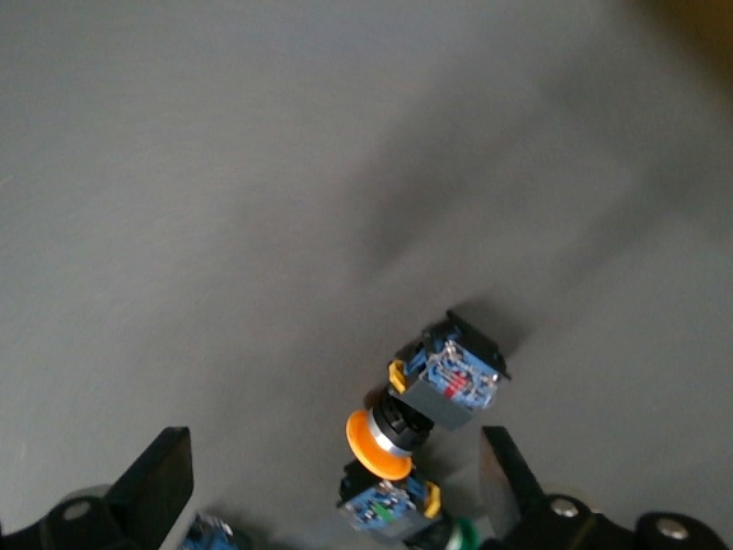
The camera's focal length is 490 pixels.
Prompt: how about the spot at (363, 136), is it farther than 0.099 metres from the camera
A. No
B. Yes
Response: B

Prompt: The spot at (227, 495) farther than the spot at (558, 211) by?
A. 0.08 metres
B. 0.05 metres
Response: A

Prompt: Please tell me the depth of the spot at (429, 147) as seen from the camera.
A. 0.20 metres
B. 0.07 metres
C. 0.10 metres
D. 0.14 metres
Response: A

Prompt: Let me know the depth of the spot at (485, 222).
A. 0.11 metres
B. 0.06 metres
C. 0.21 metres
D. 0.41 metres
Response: C

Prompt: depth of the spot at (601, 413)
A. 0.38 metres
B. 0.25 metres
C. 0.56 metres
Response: B

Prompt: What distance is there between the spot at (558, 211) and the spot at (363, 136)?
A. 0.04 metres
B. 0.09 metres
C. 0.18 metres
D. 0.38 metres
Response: B

